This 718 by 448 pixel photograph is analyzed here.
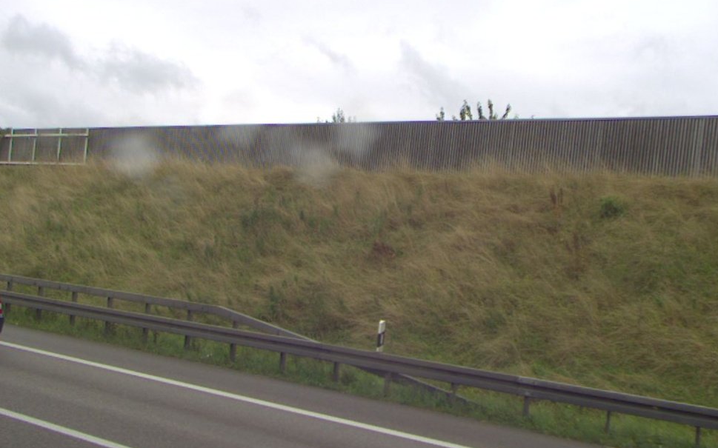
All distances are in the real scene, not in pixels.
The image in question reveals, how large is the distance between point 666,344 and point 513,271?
4529 millimetres

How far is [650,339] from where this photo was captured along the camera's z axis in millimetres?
15524

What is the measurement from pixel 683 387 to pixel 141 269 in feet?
55.0

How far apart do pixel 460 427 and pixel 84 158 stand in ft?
102

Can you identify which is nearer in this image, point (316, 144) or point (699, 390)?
point (699, 390)

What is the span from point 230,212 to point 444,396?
15.7 metres

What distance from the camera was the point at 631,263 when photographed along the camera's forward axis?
1831 centimetres

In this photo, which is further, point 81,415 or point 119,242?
point 119,242

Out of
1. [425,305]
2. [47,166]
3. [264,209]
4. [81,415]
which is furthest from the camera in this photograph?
[47,166]

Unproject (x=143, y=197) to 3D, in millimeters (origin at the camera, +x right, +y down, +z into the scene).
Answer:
(-8846, -1035, 30157)

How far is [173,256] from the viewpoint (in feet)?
79.4

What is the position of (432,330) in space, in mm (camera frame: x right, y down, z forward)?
(1781, 2480, 17569)

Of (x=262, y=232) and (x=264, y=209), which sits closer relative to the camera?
(x=262, y=232)

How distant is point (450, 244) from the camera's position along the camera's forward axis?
20.5 m

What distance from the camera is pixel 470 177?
24.5 m

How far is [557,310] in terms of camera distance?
17.1m

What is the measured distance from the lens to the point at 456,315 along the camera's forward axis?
18.0 metres

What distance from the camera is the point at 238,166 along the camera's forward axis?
31565 millimetres

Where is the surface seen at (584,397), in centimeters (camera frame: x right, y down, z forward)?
(363, 268, 1160)

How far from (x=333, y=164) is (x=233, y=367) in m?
14.8

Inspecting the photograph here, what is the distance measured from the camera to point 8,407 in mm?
7492

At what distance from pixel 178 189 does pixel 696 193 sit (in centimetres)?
1886

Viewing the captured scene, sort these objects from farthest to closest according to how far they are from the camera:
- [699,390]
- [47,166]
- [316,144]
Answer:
[47,166]
[316,144]
[699,390]
